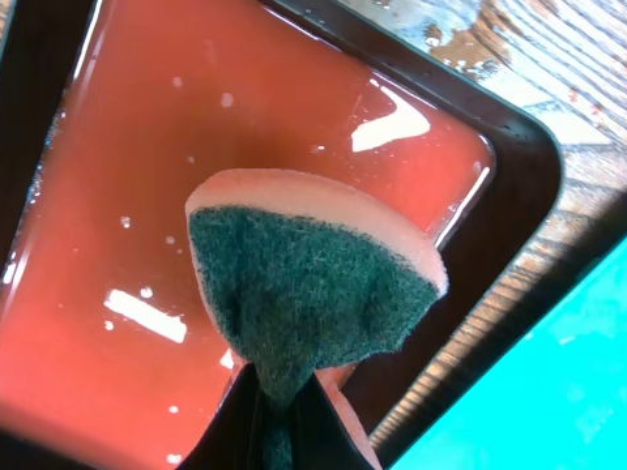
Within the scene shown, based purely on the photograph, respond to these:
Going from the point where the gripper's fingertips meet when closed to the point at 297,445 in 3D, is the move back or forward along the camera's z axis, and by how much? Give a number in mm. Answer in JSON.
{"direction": "back", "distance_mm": 32}

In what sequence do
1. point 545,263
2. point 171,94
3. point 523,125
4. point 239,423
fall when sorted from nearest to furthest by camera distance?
point 239,423 < point 523,125 < point 171,94 < point 545,263

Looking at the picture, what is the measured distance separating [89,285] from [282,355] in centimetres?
15.5

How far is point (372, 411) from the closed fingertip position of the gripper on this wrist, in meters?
0.110

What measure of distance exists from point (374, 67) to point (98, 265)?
15.0 centimetres

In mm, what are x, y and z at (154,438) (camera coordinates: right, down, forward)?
(-88, 113, 227)

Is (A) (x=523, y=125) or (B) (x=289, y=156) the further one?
(B) (x=289, y=156)

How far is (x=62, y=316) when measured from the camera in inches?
7.86

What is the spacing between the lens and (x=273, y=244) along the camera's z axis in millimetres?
81

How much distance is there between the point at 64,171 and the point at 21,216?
3.0cm

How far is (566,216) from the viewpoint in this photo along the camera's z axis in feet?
0.648

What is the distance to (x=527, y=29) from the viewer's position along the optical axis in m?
0.171

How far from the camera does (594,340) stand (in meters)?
0.215

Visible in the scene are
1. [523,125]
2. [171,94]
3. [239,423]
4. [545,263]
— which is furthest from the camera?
[545,263]

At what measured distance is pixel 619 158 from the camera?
0.190 meters

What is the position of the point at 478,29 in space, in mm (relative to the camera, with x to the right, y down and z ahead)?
(64, -80, 171)

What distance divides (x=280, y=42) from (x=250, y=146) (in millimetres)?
42

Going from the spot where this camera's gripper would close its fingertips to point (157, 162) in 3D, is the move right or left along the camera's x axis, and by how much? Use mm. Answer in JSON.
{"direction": "left", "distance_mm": 58}

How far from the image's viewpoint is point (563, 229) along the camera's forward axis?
0.200m

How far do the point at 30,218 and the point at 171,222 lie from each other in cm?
6.5

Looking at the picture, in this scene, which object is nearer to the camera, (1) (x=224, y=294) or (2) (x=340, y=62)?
(1) (x=224, y=294)

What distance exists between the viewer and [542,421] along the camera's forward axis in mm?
230

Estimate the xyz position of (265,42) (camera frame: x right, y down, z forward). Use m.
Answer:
(-0.019, -0.075, 0.163)

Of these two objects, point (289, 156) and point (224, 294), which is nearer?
point (224, 294)

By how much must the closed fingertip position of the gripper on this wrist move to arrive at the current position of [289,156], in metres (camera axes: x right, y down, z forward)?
(-0.001, -0.067, 0.084)

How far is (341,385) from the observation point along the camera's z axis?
0.218 m

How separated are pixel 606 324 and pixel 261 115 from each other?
0.188 m
